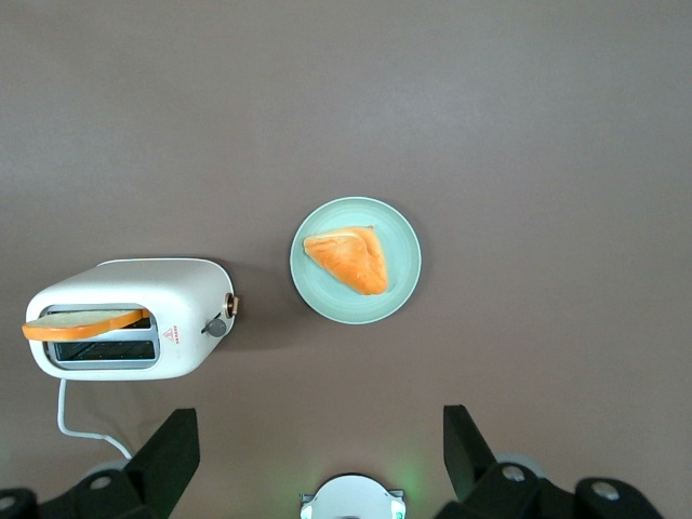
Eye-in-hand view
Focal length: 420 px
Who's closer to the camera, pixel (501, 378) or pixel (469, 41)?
Pixel (469, 41).
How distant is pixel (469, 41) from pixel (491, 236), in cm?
Approximately 28.6 centimetres.
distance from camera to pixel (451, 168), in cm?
Approximately 62.8 centimetres.
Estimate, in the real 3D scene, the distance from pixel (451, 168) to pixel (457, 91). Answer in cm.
Approximately 11.0 centimetres.
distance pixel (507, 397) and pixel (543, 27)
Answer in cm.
Approximately 57.8 centimetres.
